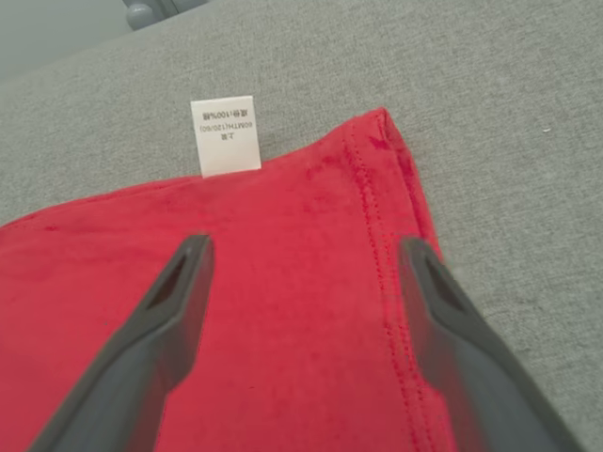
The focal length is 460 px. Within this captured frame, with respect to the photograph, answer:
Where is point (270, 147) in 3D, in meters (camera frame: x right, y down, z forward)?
(-0.014, -0.037, 0.213)

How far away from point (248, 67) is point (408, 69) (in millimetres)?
87

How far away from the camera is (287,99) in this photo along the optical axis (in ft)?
0.744

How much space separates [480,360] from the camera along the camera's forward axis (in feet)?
0.244

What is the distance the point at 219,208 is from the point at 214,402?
7.8 cm

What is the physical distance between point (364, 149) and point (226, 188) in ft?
0.201

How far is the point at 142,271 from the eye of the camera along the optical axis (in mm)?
194

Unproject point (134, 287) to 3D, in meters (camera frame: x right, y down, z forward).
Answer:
(-0.069, 0.025, 0.192)

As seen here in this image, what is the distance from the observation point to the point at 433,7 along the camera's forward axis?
0.235 m

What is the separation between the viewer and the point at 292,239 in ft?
0.599

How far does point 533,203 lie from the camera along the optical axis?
0.554 ft

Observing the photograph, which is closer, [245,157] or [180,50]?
[245,157]

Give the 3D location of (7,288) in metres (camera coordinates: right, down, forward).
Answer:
(-0.135, 0.029, 0.208)

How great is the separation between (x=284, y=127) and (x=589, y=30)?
0.141 meters

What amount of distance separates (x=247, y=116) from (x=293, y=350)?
95 millimetres

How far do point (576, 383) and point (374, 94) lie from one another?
0.139 metres

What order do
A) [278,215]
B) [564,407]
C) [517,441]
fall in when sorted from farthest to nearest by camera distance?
[278,215] > [564,407] > [517,441]

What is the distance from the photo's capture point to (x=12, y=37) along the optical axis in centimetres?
59.2

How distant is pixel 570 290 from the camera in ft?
0.498

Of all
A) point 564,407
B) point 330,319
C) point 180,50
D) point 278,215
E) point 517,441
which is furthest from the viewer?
point 180,50

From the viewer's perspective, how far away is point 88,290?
7.73 inches

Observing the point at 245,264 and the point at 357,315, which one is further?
the point at 245,264

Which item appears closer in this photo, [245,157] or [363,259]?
[363,259]
